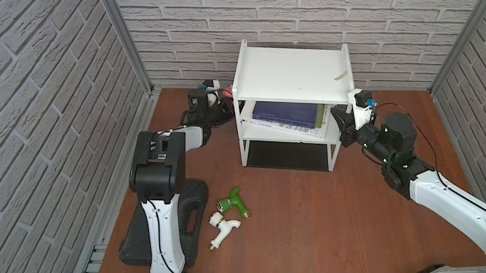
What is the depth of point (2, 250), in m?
0.605
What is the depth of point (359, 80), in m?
1.241
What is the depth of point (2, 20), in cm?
58.7
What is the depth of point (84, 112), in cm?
85.5
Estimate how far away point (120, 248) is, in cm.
78.1
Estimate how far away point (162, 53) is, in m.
1.131
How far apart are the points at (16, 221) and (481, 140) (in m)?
1.285
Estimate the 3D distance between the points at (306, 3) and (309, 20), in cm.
6.4
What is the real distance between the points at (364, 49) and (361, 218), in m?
0.608
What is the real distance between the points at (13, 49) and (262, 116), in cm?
57.9
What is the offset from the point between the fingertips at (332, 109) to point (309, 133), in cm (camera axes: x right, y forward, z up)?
-5.4, 6.1, -6.7
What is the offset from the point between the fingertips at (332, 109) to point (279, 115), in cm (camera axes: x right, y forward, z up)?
-14.2, 7.3, -1.6
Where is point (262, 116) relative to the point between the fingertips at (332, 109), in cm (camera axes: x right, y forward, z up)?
-18.9, 7.5, -1.7
